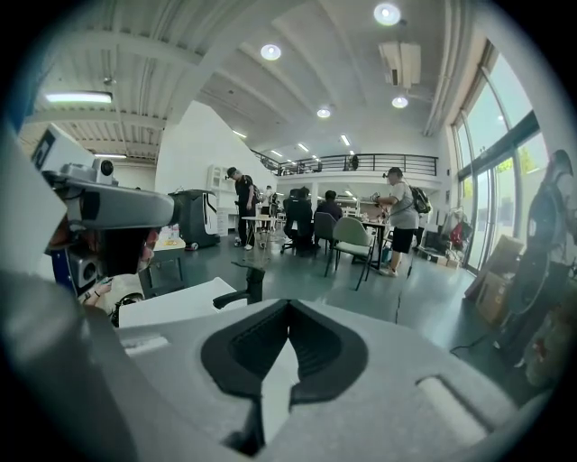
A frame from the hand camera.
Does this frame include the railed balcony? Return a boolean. true
